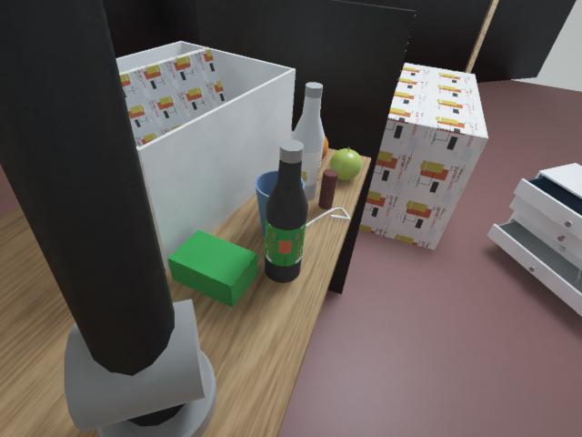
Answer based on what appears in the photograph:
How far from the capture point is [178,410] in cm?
36.8

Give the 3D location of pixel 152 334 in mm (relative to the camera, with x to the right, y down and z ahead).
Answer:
(-115, 96, 284)

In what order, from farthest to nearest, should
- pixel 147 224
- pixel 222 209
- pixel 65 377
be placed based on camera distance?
pixel 222 209, pixel 65 377, pixel 147 224

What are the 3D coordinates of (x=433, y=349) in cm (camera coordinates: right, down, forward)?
(57.6, 52.8, 139.3)

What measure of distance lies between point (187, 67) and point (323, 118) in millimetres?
547

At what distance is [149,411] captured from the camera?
31.7 centimetres

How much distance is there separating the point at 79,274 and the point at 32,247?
45.6 cm

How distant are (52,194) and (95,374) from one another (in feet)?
0.566

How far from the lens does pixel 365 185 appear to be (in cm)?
118.7

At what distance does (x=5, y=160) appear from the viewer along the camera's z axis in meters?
0.187

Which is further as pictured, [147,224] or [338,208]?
[338,208]

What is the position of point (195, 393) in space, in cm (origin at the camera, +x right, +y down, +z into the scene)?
(-8.7, 16.1, 31.6)

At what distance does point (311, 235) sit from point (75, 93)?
501 mm

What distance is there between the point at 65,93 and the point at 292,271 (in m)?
0.415

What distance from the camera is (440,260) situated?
1.777m

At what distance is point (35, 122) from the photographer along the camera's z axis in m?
0.172

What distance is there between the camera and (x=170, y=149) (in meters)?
0.462

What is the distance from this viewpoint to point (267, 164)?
0.735m

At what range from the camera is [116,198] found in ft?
0.706

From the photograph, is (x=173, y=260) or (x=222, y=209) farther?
(x=222, y=209)

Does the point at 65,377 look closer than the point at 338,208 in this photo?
Yes

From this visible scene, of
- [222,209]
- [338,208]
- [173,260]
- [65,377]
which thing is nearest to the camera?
[65,377]

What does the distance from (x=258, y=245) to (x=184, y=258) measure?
0.472 ft
